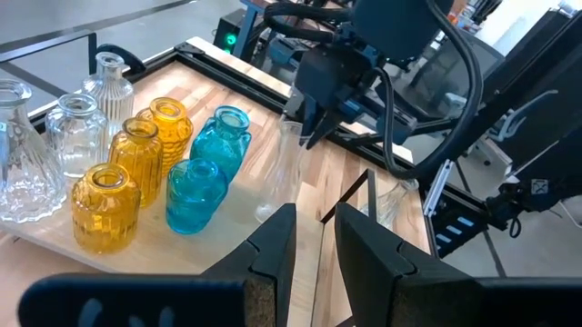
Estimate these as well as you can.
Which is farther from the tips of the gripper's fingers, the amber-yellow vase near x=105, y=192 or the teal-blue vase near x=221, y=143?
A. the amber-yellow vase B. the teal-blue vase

B.

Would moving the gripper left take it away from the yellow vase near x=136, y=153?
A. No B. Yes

A.

